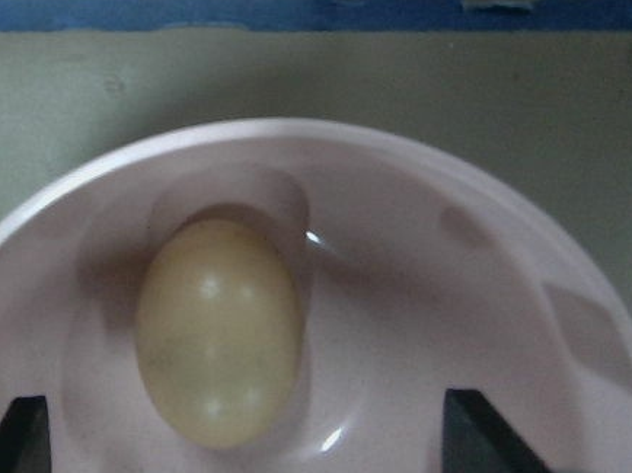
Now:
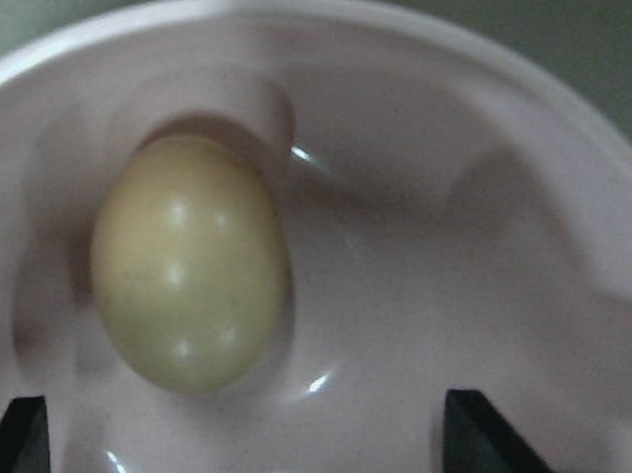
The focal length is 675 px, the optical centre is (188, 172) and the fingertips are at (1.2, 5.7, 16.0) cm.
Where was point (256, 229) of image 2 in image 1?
[278, 301]
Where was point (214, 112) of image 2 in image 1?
[241, 202]
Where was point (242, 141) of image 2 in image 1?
[265, 226]
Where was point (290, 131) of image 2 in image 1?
[305, 218]
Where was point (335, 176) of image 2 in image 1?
[342, 256]
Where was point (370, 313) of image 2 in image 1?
[376, 378]
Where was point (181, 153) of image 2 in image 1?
[213, 236]
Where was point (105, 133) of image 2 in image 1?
[148, 217]
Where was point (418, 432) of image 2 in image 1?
out of view
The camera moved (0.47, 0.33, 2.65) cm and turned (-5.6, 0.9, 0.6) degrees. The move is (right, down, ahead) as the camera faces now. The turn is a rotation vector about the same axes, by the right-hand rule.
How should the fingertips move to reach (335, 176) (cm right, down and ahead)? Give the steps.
Same point in image 1: (342, 256)
Lens distortion: small
Corrected for the turn = (342, 256) rotated by (5.6, -0.9, -0.6) degrees = (330, 188)
Shift in y = 188 - 176 = 12 px
Pixels from centre = 188 - 172 = 16 px
Depth = (focal length · move down - pixels from centre · move ahead) / shift = (675 · 0.33 - 16 · 2.65) / 12 = (222.75 - 42.4) / 12 = 180.35 / 12 = 15.0 cm
Right of the camera = (x - centre x) · depth / focal length = (335 - 188) · 15.0 / 675 = 3.3 cm
Down from the camera = (y - centre y) · depth / focal length = (176 - 172) · 15.0 / 675 = 0.1 cm
Offset = (right, down, depth) - fingertips = (3.3, 0.1, 15.0) - (1.2, 5.7, 16.0) = (2.1, -5.6, -1.0) cm
Between the fingers? no
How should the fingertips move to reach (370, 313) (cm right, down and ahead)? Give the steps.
Same point in image 1: (376, 378)
Lens distortion: small
Corrected for the turn = (376, 378) rotated by (5.6, -0.9, -0.6) degrees = (362, 305)
Shift in x = 362 - 370 = -8 px, too small to triangulate
Estimated depth ≈ 16.7 cm
Right of the camera = (x - centre x) · depth / focal length = (370 - 188) · 16.7 / 675 = 4.5 cm
Down from the camera = (y - centre y) · depth / focal length = (313 - 172) · 16.7 / 675 = 3.5 cm
Offset = (right, down, depth) - fingertips = (4.5, 3.5, 16.7) - (1.2, 5.7, 16.0) = (3.3, -2.2, 0.7) cm
Between the fingers? no
